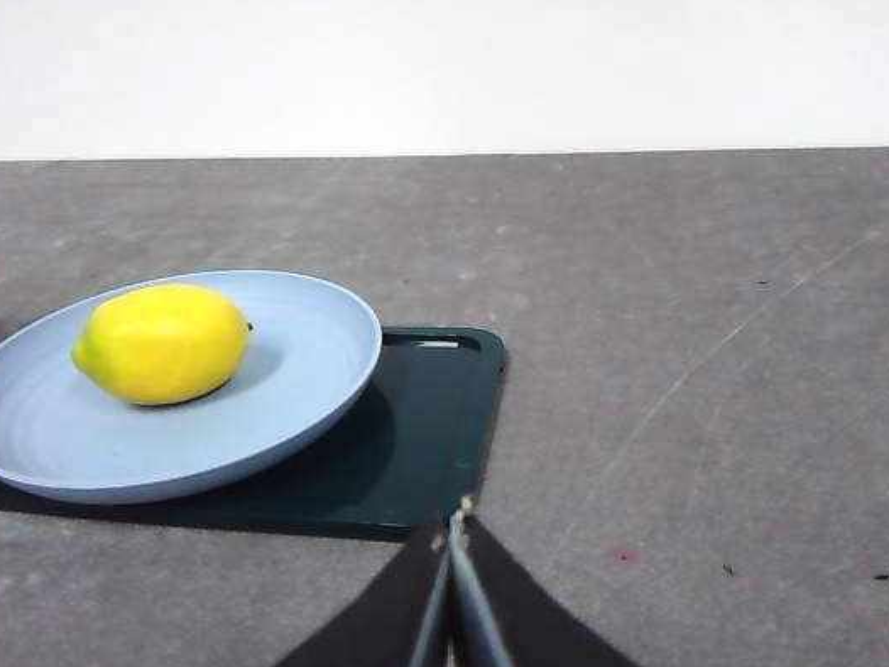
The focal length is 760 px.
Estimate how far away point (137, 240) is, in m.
0.590
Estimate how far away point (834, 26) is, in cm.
63.5
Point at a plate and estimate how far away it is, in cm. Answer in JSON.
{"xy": [284, 399], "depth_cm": 37.3}
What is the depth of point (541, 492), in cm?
31.9
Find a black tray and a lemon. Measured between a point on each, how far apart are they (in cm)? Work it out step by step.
Black tray: pixel (421, 433), depth ≈ 35.2 cm
Lemon: pixel (161, 343), depth ≈ 34.0 cm
Difference in the image plane ≈ 12.2 cm
Depth difference = 35.2 − 34.0 = 1.2 cm
Total distance = √(difference in the image plane² + depth difference²) = √(12.2² + 1.2²) = 12.3 cm
